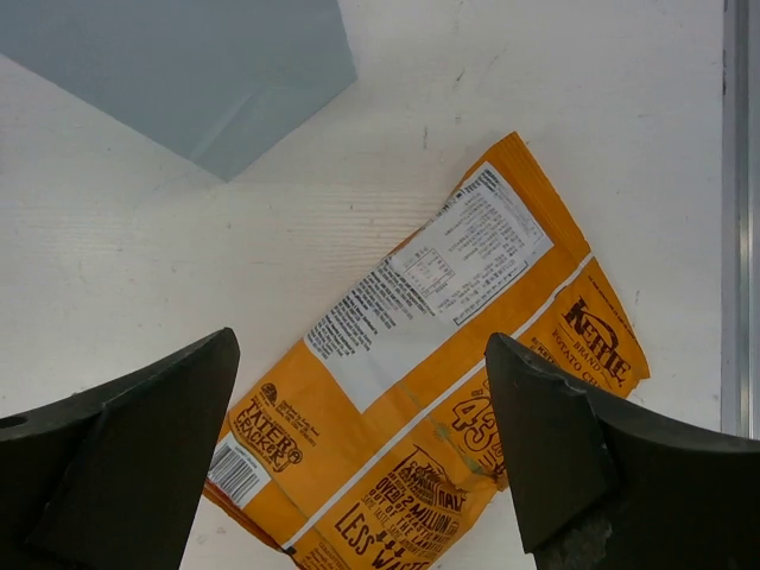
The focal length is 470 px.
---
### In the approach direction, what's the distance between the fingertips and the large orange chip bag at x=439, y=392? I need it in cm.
I'd say 3.7 centimeters.

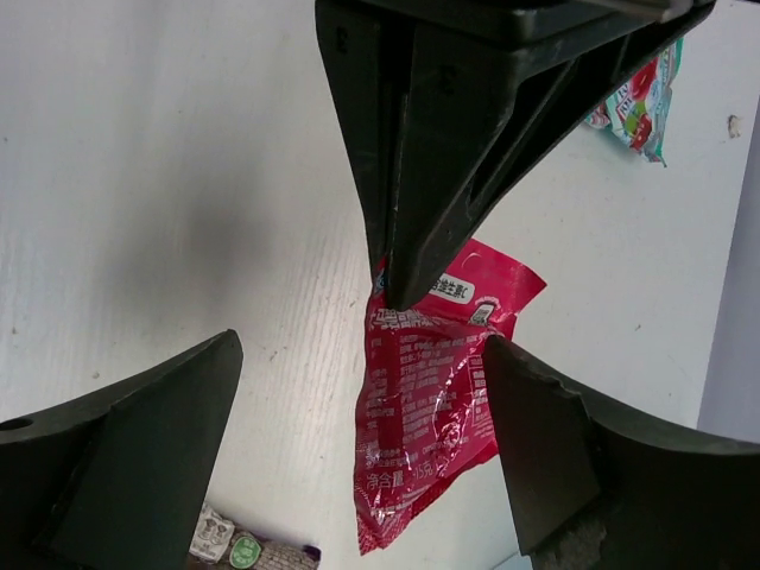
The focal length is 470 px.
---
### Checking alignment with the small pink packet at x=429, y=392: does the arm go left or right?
It's right for the small pink packet at x=429, y=392.

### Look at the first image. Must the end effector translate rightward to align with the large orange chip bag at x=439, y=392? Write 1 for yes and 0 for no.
1

